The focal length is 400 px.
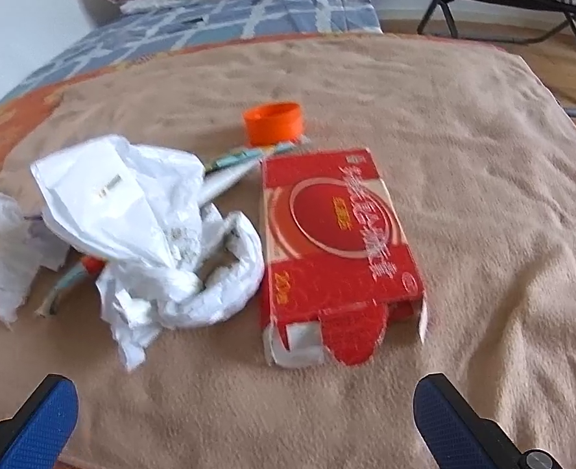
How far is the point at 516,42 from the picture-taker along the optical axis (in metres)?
1.332

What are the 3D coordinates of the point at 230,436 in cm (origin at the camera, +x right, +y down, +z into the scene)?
(-2.5, 9.4, 16.9)

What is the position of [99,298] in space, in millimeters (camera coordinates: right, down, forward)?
(-120, 40, 232)

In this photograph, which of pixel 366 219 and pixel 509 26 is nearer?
pixel 366 219

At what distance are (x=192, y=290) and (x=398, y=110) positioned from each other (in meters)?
0.258

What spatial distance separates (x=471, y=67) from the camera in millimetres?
410

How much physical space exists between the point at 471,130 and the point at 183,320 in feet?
0.930

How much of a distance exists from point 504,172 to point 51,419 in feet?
1.039

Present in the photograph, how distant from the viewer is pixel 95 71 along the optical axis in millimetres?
643

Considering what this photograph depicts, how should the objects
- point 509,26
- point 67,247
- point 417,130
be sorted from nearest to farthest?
point 67,247 < point 417,130 < point 509,26

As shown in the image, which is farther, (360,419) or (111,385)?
(111,385)

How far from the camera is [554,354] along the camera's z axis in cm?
17.1

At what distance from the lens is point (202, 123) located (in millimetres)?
369

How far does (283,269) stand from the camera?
8.10 inches

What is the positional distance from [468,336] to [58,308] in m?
0.250

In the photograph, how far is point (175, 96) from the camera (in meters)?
0.425

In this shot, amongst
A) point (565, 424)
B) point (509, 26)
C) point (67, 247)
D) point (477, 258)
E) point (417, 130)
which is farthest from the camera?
point (509, 26)

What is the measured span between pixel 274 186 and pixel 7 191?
1.016 feet

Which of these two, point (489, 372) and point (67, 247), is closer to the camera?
point (489, 372)

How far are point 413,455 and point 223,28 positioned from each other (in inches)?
32.90

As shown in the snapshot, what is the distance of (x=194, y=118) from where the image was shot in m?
0.378

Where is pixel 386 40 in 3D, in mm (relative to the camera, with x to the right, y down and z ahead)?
(135, -255, 473)

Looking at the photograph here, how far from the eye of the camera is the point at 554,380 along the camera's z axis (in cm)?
16.2
